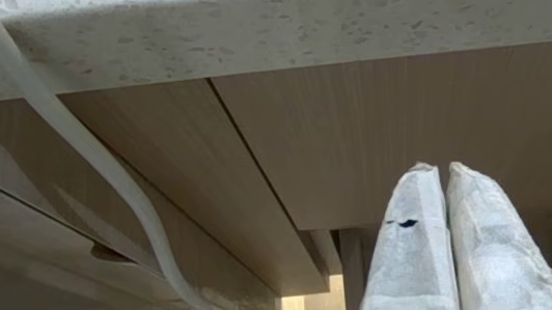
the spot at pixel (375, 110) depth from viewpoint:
29 centimetres
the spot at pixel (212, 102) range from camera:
27 centimetres
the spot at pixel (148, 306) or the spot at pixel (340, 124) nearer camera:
the spot at pixel (340, 124)
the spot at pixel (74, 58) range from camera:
19 centimetres
